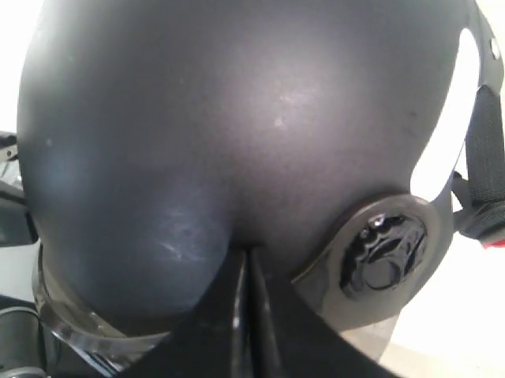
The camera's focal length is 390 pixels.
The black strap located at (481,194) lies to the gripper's right.
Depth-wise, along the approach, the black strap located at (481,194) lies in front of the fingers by 8.6 centimeters.
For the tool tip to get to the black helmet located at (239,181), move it 0.3 centimeters to the left, 3.1 centimeters up and 0.1 centimeters forward.
